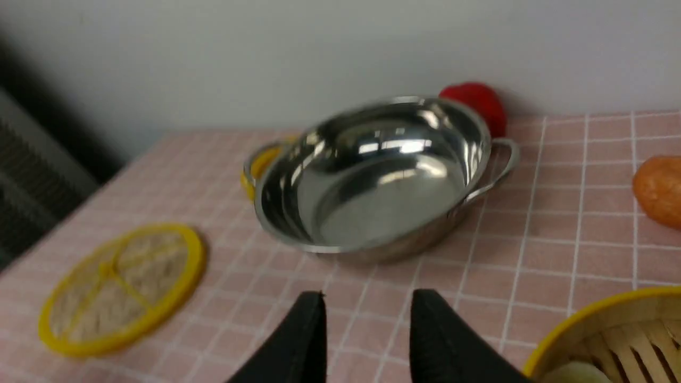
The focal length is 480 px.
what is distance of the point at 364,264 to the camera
Approximately 0.491 m

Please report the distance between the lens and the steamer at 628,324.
Approximately 0.355 m

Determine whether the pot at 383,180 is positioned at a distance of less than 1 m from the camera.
Yes

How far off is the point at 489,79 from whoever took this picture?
Approximately 0.624 m

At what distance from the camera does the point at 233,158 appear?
Approximately 0.740 m

